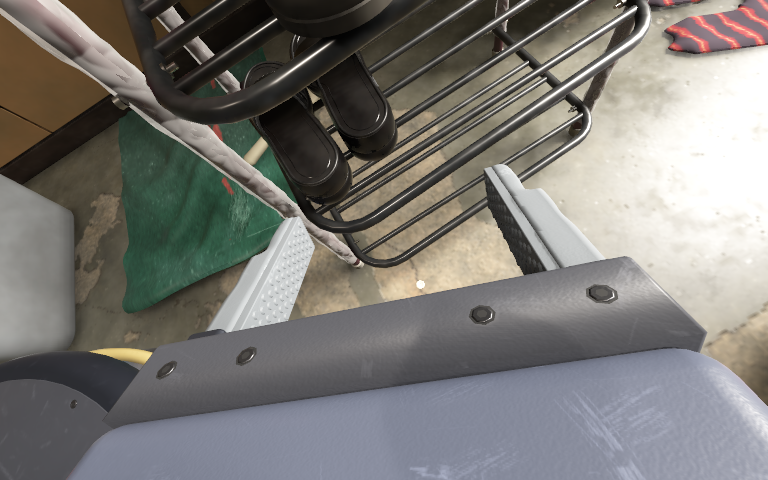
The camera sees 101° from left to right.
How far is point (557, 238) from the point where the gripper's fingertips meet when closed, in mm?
81

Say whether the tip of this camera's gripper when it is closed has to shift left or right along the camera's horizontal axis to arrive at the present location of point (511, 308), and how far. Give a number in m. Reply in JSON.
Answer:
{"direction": "right", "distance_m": 0.020}

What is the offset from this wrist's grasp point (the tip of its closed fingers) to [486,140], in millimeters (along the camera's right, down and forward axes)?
(100, -86, 167)

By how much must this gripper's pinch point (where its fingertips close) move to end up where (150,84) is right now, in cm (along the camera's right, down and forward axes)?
(-13.6, -7.4, 2.6)

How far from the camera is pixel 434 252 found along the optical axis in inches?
21.58

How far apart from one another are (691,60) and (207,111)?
0.758 meters

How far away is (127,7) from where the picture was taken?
21.1 centimetres

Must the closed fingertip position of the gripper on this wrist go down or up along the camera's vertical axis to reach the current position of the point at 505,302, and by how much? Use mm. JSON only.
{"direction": "down", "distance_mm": 26}

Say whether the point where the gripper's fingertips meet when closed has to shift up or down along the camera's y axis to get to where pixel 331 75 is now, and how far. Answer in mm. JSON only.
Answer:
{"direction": "up", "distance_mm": 183}

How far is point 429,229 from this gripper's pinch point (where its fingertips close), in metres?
0.415

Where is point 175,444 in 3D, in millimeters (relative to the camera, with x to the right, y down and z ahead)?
(-36, 35, 55)

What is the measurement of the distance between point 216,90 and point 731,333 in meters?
1.086

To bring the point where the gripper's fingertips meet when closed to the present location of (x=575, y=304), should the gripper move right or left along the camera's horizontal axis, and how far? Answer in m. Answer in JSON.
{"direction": "right", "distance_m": 0.030}

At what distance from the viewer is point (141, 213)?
0.741 metres

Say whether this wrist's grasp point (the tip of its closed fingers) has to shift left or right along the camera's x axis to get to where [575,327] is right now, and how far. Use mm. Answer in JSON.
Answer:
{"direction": "right", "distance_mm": 28}

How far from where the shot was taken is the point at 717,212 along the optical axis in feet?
1.525

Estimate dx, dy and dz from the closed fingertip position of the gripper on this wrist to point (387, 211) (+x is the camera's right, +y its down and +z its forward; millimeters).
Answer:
(0, -15, 171)

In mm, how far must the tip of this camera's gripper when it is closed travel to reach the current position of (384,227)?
430

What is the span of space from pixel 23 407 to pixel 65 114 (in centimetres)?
79.0

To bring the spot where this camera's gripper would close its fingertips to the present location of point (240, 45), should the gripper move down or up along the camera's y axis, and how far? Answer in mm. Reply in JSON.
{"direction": "up", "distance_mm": 93}
